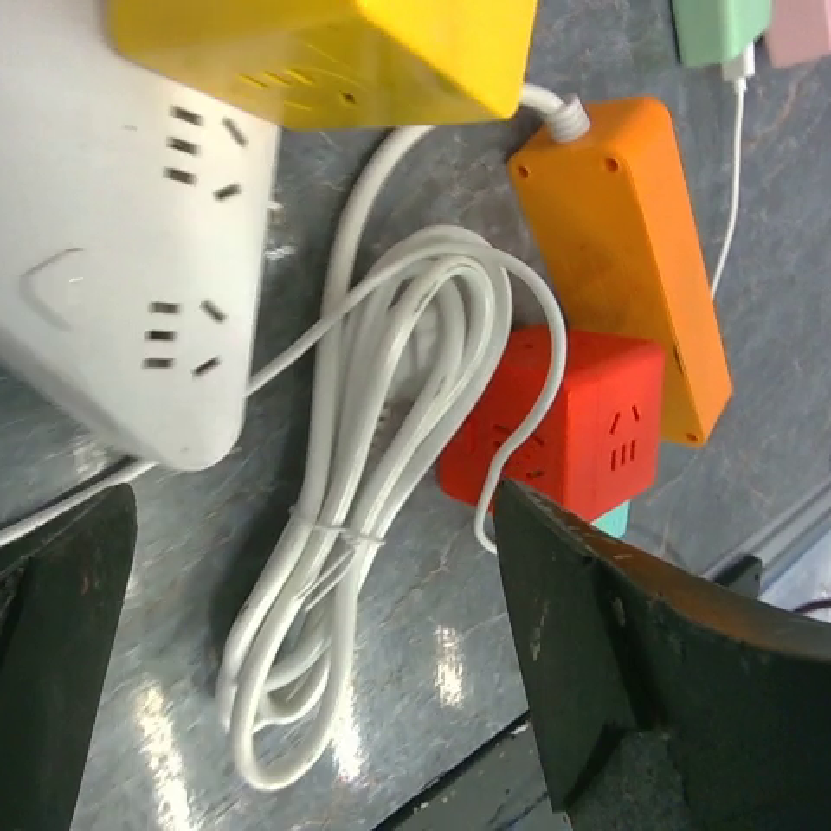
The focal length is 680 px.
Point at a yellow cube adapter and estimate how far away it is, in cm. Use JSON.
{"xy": [309, 64], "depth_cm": 12.0}
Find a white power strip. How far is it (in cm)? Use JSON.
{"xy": [63, 199], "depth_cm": 13.1}
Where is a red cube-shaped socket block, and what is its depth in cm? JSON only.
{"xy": [591, 457], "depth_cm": 23.0}
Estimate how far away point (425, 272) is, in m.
0.20
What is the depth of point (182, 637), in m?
0.22
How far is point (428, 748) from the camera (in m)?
0.31
